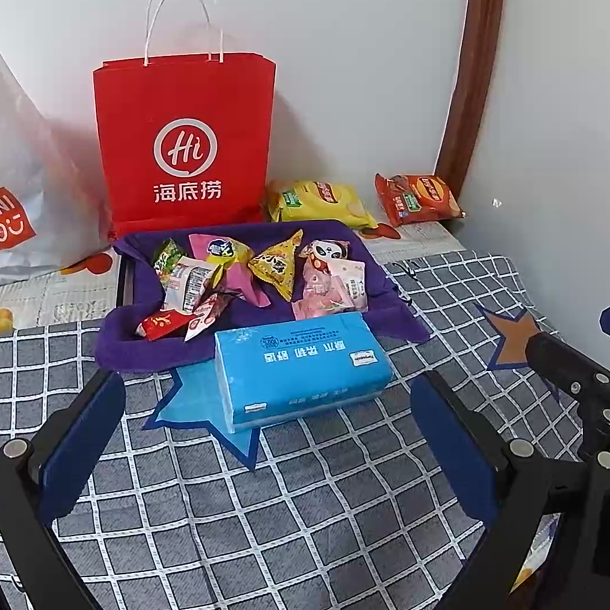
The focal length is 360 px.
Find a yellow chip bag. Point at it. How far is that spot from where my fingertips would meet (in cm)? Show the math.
Where the fingertips would meet: pixel (266, 365), depth ~ 13.1 cm
Yellow chip bag: pixel (272, 266), depth ~ 44.4 cm
Ahead = object depth - fingertip depth = 44.4 - 13.1 = 31.3 cm
Right of the fingertips ~ 0.7 cm
Down from the fingertips ~ -4.3 cm
Total distance = sqrt(ahead**2 + right**2 + down**2) = sqrt(31.3**2 + 0.7**2 + (-4.3)**2) = 31.6 cm
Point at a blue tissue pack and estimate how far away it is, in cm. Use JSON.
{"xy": [281, 370], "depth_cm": 30.3}
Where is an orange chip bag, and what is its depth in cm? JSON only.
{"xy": [410, 198], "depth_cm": 64.3}
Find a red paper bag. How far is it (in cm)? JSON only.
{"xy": [182, 123], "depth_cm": 41.5}
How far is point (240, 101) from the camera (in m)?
0.412
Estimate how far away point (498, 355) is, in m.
0.391
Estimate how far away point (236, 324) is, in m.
0.411
